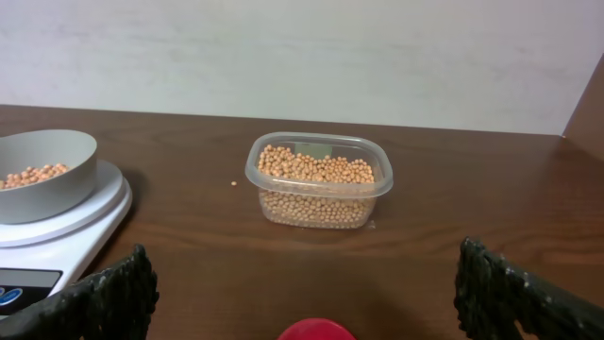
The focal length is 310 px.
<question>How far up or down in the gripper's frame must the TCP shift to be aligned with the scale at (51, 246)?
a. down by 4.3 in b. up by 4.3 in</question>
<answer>a</answer>
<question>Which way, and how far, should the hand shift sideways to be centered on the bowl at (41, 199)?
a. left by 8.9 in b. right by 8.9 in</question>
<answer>a</answer>
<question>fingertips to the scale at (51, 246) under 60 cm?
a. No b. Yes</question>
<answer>b</answer>
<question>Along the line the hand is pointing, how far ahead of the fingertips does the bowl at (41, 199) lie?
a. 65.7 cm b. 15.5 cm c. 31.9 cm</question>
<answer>b</answer>
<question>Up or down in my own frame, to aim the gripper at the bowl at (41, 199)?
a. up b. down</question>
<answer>b</answer>
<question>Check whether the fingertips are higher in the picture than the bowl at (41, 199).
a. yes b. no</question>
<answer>b</answer>
